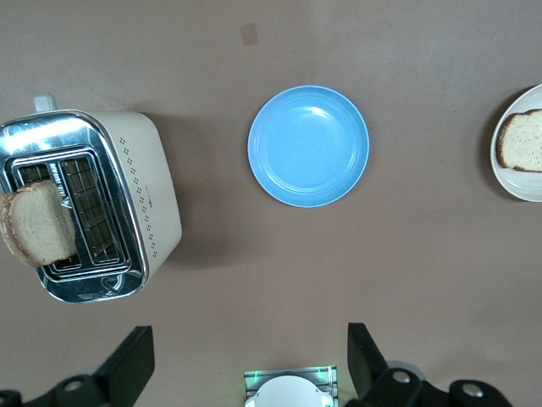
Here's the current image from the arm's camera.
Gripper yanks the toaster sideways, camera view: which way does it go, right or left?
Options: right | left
right
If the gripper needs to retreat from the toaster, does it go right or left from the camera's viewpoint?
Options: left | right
right
